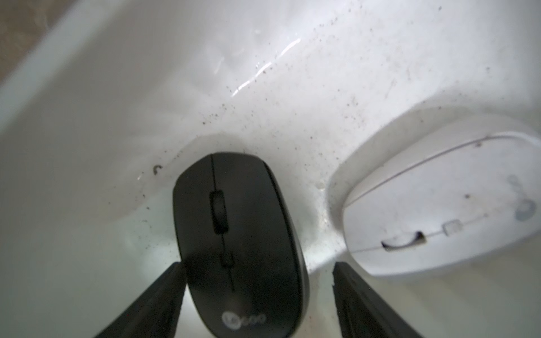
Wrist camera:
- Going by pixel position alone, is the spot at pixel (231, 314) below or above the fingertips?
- below
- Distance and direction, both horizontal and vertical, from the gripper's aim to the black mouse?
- 0.5 inches to the left, then 0.8 inches up
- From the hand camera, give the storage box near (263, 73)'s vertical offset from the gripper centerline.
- 3.3 inches up
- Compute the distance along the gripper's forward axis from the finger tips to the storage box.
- 1.5 inches
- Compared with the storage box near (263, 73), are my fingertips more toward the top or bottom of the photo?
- bottom
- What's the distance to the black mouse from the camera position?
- 3.4 inches
